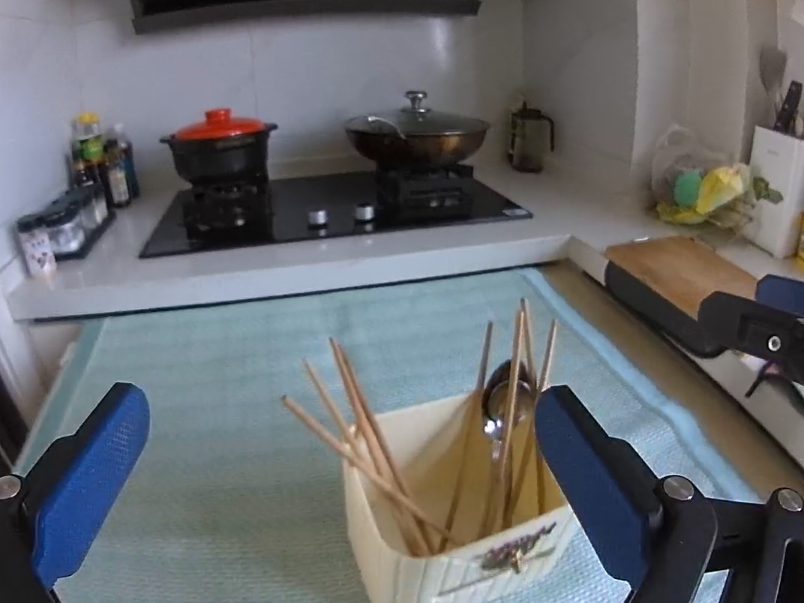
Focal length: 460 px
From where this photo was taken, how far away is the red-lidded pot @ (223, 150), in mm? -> about 866 mm
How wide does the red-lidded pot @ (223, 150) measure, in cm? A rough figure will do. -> about 20 cm
